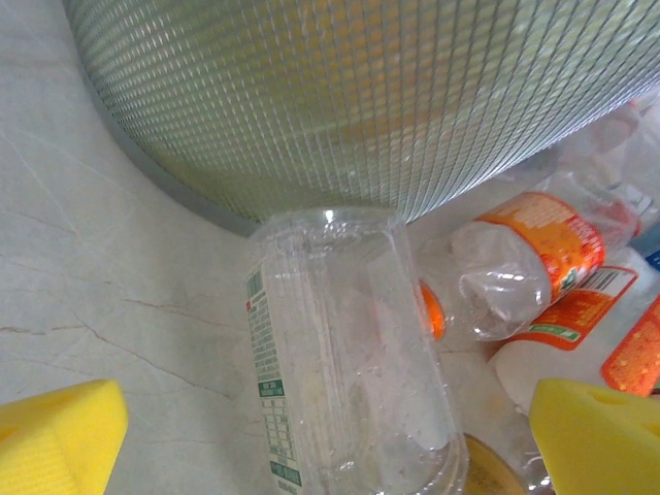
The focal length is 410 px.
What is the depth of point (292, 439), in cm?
11.9
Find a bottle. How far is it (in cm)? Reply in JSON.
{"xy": [509, 263], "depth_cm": 17.9}
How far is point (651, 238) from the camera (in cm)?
27.5
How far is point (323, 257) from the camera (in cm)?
13.4
